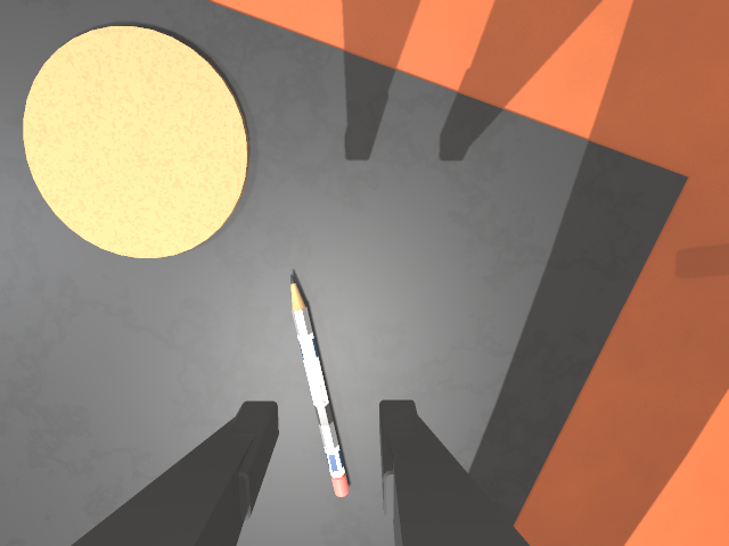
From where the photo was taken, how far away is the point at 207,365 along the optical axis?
0.25m

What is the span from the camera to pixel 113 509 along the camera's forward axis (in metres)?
0.28

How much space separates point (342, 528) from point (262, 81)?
0.757 feet

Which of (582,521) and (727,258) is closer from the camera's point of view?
(727,258)

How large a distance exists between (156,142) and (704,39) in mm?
237

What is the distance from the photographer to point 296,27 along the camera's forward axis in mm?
214

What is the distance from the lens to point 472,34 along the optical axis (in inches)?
8.39

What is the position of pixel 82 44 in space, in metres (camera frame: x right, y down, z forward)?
(-0.119, -0.097, 0.214)

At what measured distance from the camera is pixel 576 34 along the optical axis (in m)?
0.21

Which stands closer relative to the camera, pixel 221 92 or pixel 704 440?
pixel 221 92

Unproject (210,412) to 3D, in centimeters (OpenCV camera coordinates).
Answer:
(-7.9, 7.2, 25.9)

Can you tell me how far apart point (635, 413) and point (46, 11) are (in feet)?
1.08

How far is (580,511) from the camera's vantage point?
0.881 ft

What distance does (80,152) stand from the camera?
0.737 ft

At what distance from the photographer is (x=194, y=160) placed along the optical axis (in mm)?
224

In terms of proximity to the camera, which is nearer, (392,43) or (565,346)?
(392,43)

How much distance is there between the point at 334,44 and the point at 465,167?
0.254 ft

